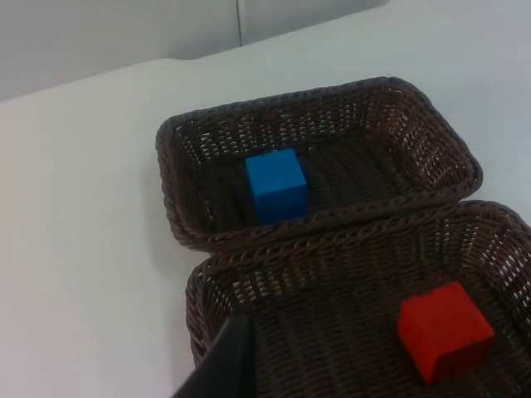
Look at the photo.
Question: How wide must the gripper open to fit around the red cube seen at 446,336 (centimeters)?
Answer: 6.2 cm

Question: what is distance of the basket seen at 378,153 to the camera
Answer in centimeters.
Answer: 57.7 cm

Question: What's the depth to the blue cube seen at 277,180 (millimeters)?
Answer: 476 mm

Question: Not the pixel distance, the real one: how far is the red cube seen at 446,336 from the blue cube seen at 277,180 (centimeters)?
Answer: 19.9 cm

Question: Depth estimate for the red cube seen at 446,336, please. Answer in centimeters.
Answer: 37.2 cm

